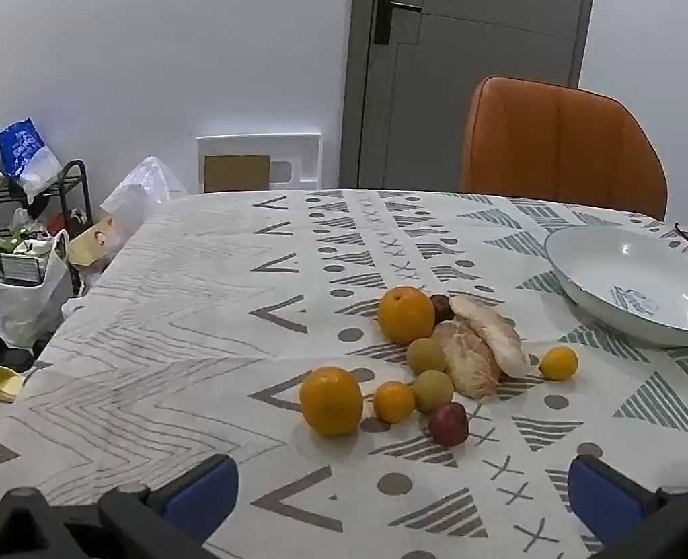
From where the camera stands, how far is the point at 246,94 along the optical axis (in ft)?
5.594

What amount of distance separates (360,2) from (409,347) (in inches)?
63.32

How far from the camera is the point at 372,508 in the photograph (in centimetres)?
23.2

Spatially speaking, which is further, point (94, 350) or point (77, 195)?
point (77, 195)

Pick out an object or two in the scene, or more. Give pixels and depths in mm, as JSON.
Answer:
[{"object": "smooth leather-like orange chair", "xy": [560, 139], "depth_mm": 902}, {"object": "matt woven tablecloth", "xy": [208, 321], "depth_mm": 371}]

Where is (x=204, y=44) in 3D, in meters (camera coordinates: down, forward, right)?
(-0.843, 1.604, -0.514)

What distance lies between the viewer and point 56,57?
1536mm

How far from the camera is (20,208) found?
1607 mm

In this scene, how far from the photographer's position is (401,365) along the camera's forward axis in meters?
0.339

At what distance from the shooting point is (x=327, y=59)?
1.669 meters

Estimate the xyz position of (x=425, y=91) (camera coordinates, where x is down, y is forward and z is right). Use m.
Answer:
(-0.695, 1.734, 0.280)

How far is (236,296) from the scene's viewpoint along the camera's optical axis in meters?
0.403

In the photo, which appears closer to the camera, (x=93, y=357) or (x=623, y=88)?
(x=93, y=357)

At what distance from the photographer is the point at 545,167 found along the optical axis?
89.6cm

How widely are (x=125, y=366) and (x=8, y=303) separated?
1550mm

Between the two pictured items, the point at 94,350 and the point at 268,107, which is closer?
the point at 94,350

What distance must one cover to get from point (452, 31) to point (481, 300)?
5.110ft

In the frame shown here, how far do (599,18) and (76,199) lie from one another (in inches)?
82.45
